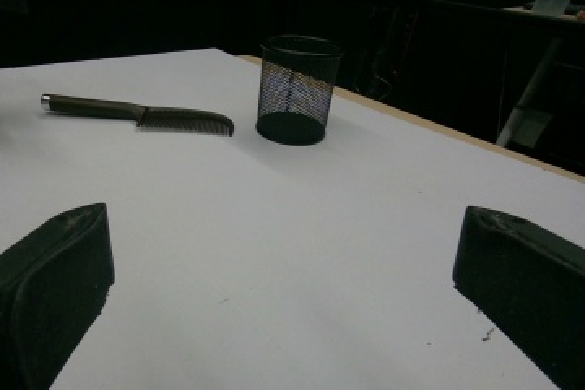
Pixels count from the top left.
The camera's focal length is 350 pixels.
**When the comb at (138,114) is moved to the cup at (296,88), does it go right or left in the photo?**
right

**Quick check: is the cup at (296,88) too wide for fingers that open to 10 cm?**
no

